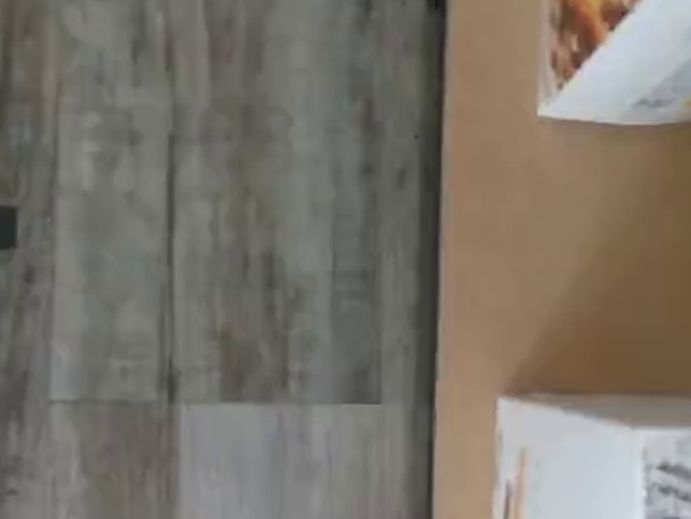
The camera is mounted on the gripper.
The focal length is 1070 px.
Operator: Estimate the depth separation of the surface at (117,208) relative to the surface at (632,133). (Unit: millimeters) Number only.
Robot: 71
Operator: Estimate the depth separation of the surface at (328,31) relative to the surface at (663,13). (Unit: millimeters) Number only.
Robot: 196
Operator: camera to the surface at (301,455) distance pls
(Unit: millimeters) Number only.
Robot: 434
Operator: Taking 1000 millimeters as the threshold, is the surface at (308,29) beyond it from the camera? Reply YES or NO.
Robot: NO
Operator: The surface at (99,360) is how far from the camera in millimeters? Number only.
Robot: 437
